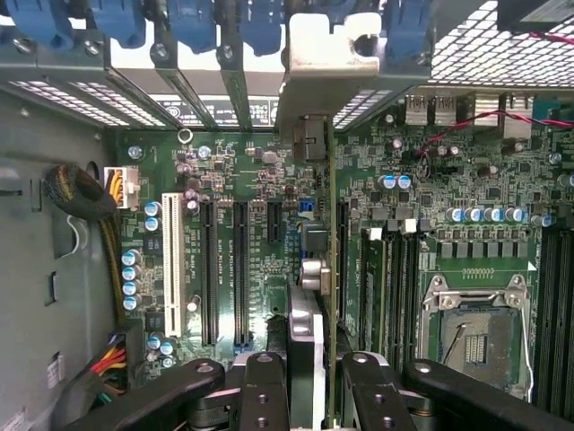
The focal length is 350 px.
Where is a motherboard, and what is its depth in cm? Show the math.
Position in the image: (439, 226)
Edges: (122, 244), (541, 262)
Size in the image = sqrt((541 - 122)**2 + (262 - 244)**2) = 419 px
Real size ~ 27.5 cm
Distance = focal length * real size / size in the image = 350 * 27.5 / 419 = 23.0 cm
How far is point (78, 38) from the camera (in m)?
0.103
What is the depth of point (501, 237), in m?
0.232
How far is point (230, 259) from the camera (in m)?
0.222
